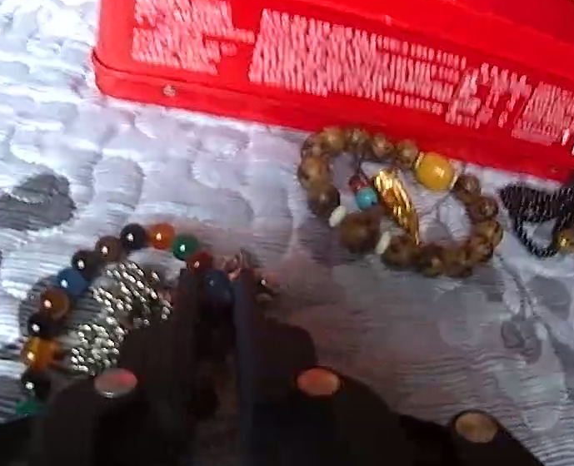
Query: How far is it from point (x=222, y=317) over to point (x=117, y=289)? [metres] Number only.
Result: 0.030
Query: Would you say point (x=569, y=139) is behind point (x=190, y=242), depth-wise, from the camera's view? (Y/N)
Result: Y
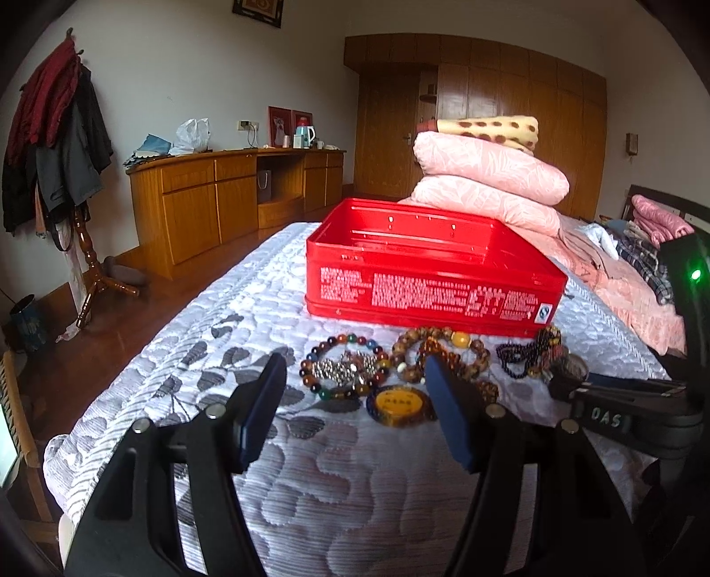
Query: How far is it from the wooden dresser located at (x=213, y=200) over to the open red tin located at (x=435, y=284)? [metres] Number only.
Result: 1.642
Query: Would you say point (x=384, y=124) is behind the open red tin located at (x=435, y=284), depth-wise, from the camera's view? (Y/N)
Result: Y
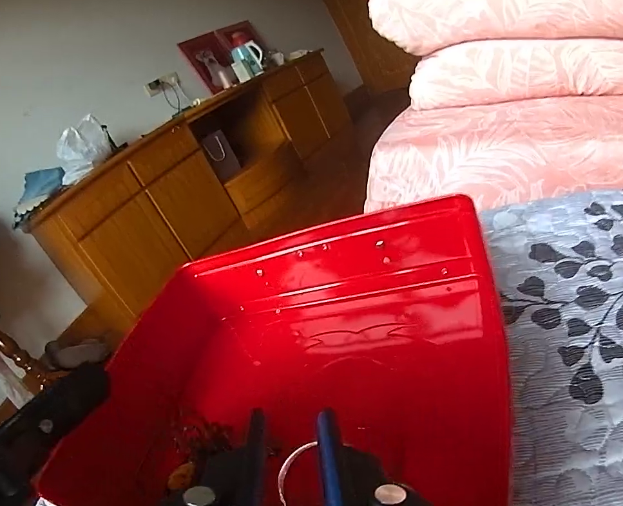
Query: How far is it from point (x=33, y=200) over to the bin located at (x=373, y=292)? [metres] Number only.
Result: 1.575
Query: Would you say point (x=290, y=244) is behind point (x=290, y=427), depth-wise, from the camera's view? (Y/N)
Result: Y
